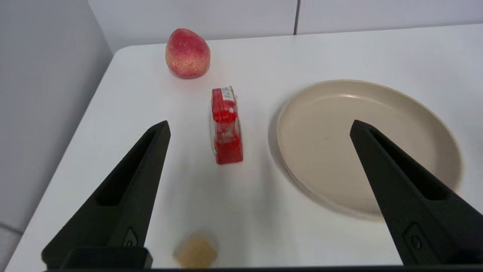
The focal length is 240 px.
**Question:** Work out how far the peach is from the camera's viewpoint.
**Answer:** approximately 38.7 centimeters

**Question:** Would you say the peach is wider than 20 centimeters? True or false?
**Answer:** false

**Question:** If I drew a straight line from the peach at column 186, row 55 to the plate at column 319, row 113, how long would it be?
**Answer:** approximately 22.6 centimeters

